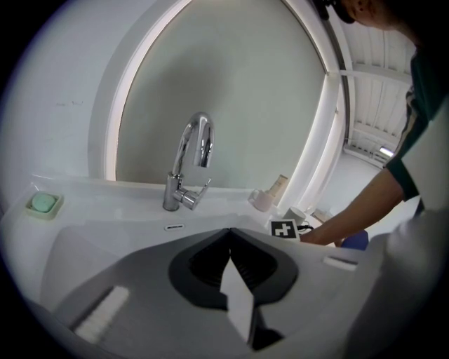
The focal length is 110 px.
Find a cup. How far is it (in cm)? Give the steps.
Pixel: (262, 201)
Edge pixels: (250, 194), (271, 205)
Apparent size = sqrt((271 - 250)^2 + (205 - 194)^2) = 24 px
Actual size ≈ 11.6 cm
Distance = focal length * actual size / apparent size = 110 * 11.6 / 24 = 53.2 cm
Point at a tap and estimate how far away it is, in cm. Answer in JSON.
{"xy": [175, 195], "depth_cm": 25.6}
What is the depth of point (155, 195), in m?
0.28
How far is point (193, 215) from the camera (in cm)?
29.9
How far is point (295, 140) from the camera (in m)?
0.90
